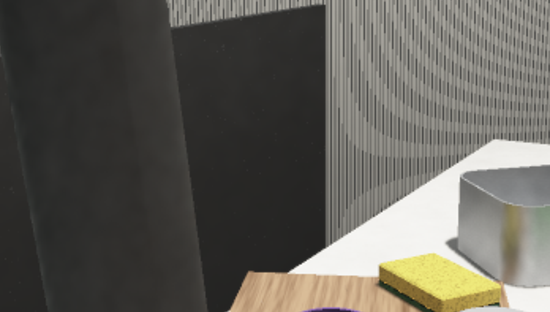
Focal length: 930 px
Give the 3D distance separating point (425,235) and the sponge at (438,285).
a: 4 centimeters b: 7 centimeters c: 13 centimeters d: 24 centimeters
d
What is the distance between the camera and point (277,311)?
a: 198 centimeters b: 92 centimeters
b
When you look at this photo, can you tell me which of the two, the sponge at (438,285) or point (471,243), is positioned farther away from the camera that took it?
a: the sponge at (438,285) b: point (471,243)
b
